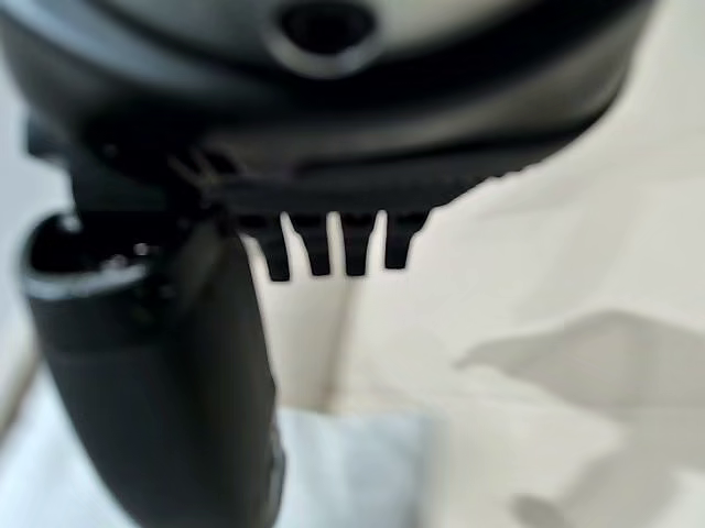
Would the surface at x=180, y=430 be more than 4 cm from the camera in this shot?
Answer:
Yes.
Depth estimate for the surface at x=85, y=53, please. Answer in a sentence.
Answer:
That's 4.4 cm.
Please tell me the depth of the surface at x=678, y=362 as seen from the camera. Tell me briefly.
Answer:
22.5 cm from the camera.
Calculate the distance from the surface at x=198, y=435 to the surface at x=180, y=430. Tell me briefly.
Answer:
~0.5 cm
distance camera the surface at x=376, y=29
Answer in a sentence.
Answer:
The camera is 4.4 cm from the surface at x=376, y=29.
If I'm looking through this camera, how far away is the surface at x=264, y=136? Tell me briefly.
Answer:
5.3 cm from the camera.
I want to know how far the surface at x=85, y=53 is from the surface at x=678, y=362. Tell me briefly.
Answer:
About 32.7 cm apart.
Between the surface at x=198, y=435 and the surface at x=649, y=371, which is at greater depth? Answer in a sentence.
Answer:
The surface at x=649, y=371, it's more distant.
